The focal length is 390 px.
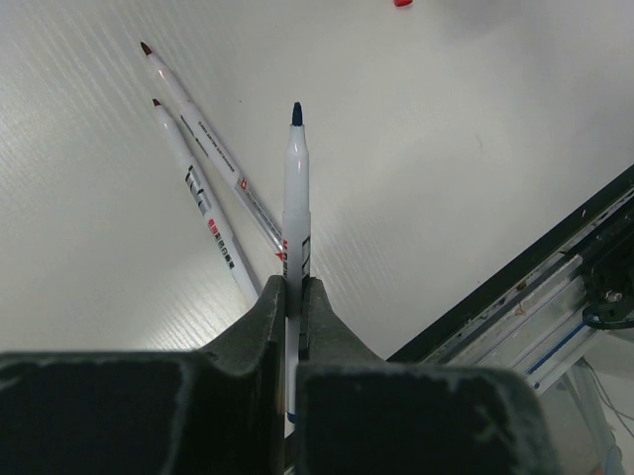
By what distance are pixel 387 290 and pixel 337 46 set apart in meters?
0.16

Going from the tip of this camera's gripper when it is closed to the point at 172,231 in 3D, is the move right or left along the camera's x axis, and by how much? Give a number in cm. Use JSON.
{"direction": "left", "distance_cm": 7.8}

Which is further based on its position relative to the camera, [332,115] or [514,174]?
[514,174]

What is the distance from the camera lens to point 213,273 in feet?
0.72

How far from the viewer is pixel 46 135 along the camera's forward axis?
0.595ft

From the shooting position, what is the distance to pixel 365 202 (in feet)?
0.81

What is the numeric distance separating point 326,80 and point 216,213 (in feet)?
0.33

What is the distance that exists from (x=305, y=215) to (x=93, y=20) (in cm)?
15.0

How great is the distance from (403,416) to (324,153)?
0.695ft

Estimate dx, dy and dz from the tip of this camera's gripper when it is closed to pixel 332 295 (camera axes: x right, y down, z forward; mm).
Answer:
(9, 16, 99)

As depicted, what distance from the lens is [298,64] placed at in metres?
0.22

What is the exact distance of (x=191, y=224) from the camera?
211 mm

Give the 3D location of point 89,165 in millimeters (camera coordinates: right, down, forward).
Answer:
(-111, -37, 189)

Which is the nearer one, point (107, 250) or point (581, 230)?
point (107, 250)

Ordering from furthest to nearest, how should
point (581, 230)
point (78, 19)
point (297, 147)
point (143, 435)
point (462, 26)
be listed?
1. point (581, 230)
2. point (462, 26)
3. point (78, 19)
4. point (297, 147)
5. point (143, 435)

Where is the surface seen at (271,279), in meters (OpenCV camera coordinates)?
(-0.016, 0.014, 0.139)

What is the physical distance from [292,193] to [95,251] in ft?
0.42

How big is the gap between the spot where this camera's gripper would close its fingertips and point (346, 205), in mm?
103

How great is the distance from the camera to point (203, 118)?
202mm

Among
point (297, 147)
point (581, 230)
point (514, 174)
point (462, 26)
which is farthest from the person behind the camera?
point (581, 230)

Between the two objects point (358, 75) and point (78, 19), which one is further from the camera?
point (358, 75)

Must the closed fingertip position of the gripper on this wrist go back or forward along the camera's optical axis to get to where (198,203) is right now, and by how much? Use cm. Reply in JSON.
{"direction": "forward", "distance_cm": 5.8}

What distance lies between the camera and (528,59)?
0.28m

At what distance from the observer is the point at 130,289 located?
204mm

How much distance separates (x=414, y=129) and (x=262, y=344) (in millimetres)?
209

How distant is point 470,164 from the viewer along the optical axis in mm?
273

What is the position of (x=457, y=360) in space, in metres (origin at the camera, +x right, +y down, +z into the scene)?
(0.108, 0.092, 0.295)
